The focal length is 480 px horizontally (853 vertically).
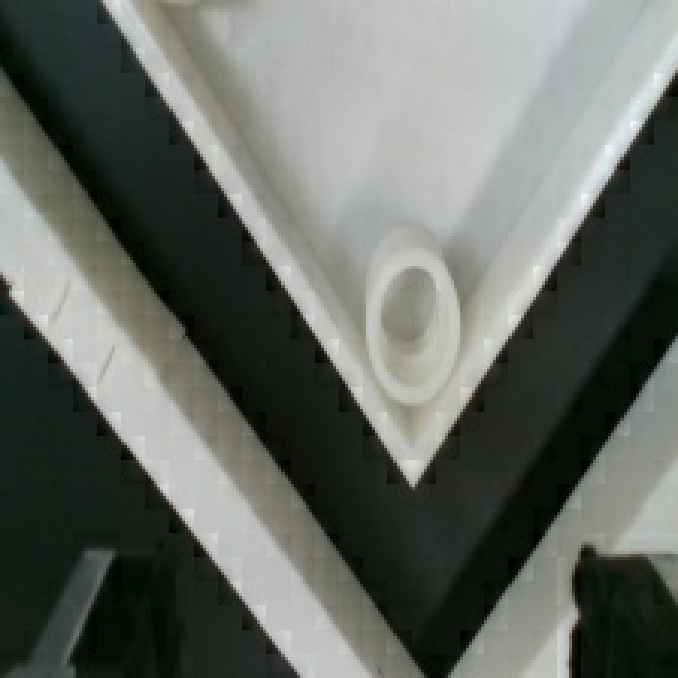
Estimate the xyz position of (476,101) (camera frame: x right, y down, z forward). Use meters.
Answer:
(0.050, -0.049, 0.179)

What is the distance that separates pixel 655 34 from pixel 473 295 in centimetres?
7.6

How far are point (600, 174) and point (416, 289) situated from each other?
6.8 centimetres

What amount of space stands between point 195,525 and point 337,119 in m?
0.104

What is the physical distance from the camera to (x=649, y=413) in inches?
7.56

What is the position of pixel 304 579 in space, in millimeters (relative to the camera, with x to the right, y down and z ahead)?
(-16, 55, 190)

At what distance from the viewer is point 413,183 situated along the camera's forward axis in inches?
7.28

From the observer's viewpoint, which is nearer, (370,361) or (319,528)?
(370,361)

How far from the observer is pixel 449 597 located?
21.8 cm

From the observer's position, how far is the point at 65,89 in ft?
0.603

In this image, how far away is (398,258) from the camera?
0.165 metres

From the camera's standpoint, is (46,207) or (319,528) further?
(319,528)

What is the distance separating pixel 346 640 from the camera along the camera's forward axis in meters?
0.194

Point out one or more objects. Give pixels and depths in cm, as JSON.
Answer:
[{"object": "white strip", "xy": [92, 334], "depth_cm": 17.5}, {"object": "panel", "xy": [273, 183], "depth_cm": 18.6}, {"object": "round socket", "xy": [413, 310], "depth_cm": 19.4}]

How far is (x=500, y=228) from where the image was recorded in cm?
18.7

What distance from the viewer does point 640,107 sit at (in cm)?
15.4

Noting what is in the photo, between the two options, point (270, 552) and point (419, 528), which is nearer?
point (270, 552)

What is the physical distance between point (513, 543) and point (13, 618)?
234 mm
